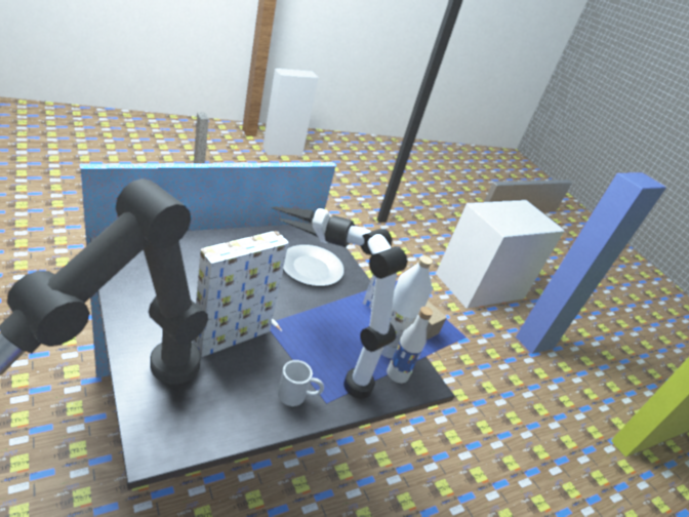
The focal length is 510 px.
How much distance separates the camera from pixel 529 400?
2434mm

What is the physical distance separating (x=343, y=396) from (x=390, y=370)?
152 mm

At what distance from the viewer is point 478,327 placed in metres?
2.779

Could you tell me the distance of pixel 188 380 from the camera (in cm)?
116.6

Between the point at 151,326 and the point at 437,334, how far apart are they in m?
0.811

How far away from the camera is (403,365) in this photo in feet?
4.248

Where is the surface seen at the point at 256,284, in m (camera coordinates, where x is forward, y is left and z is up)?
(1.210, 0.212, -0.063)

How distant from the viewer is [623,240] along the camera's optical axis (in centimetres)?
235.1

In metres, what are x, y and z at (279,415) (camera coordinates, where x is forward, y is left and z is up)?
(1.161, 0.151, -0.363)

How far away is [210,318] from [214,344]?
0.326ft

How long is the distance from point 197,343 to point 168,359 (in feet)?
0.354

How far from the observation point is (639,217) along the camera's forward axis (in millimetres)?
2281

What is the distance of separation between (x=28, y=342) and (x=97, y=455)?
1.126 metres

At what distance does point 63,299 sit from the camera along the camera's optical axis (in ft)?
2.584

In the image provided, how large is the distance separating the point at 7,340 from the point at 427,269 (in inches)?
34.77

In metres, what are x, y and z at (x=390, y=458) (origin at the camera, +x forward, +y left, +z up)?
(1.992, -0.177, -0.781)

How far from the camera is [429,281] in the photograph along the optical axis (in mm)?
1271

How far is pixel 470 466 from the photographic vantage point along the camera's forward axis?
2056 millimetres
